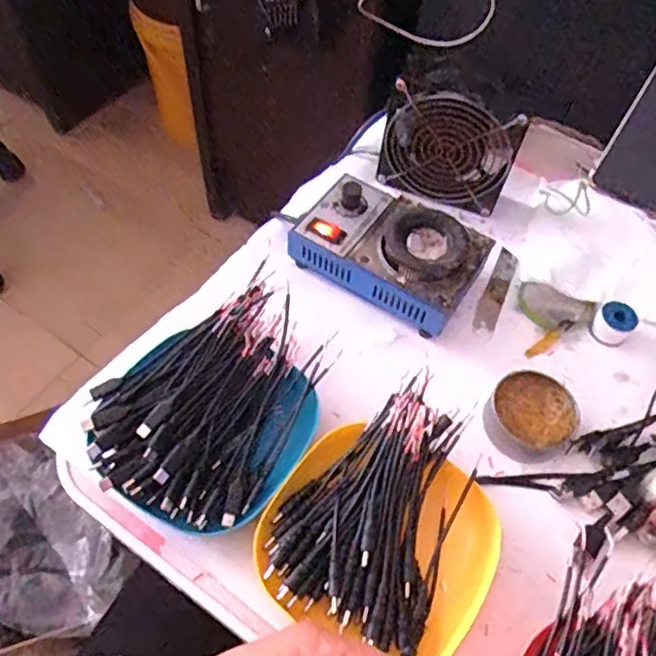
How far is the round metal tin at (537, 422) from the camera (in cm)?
45.7
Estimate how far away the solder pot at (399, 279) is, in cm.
51.7
